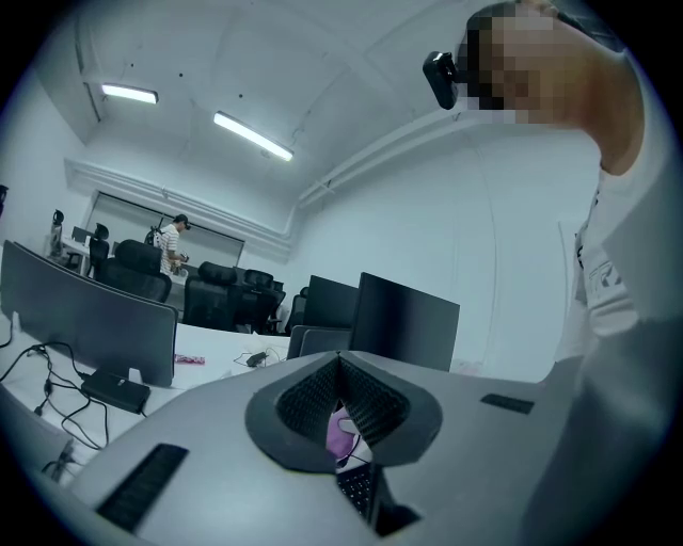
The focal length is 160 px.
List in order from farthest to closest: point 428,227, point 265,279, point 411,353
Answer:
point 265,279
point 428,227
point 411,353

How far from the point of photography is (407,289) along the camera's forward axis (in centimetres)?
45.3

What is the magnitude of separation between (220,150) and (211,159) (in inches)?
9.83

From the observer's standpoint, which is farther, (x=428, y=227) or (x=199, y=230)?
(x=199, y=230)

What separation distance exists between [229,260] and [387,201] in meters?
3.22

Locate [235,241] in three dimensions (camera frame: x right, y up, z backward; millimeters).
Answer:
(-2243, 675, -3087)

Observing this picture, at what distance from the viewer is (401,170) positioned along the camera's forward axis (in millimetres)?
1819

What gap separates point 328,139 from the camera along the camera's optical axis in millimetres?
2137

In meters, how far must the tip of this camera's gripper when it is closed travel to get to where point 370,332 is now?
0.29

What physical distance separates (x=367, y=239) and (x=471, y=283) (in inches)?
49.87

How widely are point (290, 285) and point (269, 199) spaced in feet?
6.37

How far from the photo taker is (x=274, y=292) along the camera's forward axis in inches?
64.28

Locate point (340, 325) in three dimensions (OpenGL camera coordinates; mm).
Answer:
(6, -255, -753)

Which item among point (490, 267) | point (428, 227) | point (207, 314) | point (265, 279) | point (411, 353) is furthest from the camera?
point (265, 279)

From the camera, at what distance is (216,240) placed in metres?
2.84

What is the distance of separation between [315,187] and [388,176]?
1.26 metres

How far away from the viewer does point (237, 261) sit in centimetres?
310.8

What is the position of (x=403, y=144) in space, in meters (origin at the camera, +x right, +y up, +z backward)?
(0.694, 1.394, -1.407)

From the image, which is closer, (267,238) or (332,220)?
(332,220)

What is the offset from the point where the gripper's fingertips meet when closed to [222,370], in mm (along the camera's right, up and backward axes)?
(-476, -339, -392)

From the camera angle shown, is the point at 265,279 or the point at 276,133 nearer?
the point at 265,279

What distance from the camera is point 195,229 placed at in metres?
2.56

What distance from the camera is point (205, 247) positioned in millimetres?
2714

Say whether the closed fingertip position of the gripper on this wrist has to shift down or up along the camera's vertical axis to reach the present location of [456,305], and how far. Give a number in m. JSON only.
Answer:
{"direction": "down", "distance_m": 0.097}

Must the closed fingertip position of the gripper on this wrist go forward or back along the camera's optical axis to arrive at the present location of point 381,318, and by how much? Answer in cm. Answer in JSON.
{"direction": "forward", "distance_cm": 29.0}

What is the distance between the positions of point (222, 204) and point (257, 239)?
1.03 meters

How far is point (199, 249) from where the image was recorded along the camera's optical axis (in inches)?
103.59
